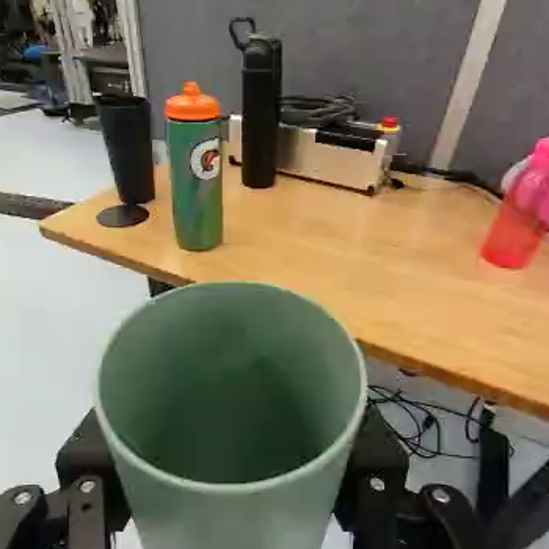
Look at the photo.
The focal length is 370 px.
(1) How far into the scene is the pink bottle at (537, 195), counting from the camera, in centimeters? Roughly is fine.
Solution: 48
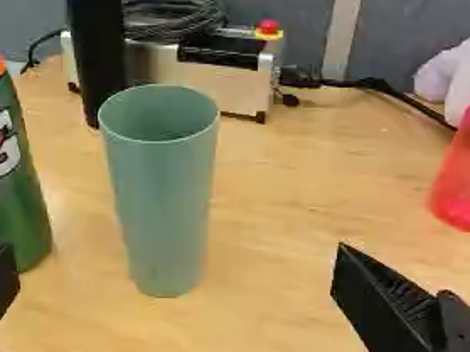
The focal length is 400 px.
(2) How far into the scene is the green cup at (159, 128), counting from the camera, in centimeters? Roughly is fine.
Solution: 33
